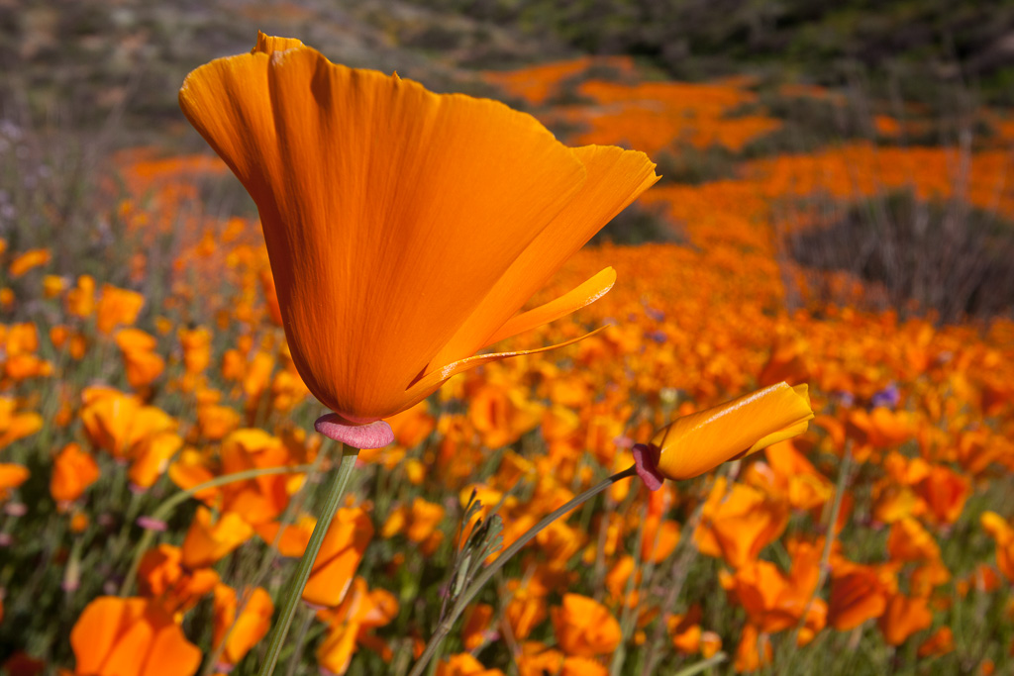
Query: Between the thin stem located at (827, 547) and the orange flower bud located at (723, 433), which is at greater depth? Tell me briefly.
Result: That would be the thin stem.
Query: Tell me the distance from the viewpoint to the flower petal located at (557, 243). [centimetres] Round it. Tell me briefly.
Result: Around 8cm.
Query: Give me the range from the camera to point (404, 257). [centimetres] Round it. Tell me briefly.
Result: 8cm or so.
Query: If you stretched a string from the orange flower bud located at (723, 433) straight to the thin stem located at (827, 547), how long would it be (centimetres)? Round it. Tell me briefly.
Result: I'd say 11cm.
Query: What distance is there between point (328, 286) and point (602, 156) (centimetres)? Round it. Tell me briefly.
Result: It comes to 3cm.
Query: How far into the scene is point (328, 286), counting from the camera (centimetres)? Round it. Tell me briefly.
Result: It's roughly 8cm from the lens.
